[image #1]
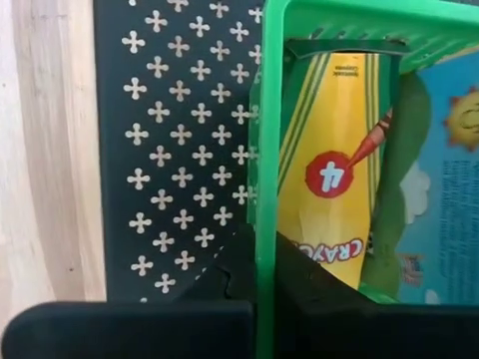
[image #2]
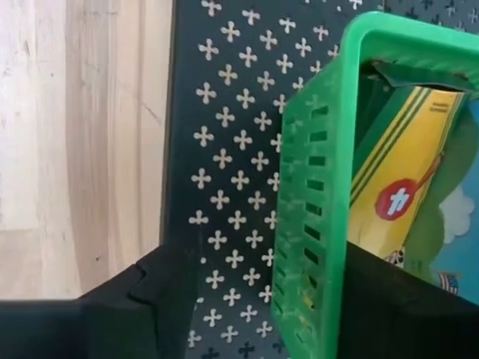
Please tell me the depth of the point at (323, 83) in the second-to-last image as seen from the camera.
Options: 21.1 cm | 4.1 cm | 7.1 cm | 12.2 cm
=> 12.2 cm
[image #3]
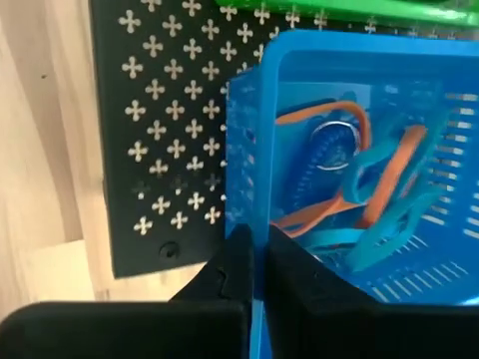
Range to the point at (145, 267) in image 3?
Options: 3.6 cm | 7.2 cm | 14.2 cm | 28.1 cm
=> 14.2 cm
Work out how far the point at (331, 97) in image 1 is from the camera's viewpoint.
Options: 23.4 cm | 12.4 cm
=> 12.4 cm
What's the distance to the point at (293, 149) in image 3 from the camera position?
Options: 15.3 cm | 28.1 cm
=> 15.3 cm
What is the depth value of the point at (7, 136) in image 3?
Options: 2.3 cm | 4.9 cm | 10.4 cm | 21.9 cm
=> 21.9 cm
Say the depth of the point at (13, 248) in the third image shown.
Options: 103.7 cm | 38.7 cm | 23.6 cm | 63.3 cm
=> 23.6 cm
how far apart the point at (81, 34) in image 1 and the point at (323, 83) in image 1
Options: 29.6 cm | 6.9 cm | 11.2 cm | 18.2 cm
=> 18.2 cm
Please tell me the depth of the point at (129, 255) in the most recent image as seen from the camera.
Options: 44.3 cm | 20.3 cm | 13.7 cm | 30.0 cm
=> 13.7 cm
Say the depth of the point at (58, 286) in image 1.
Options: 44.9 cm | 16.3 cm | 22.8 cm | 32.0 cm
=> 22.8 cm
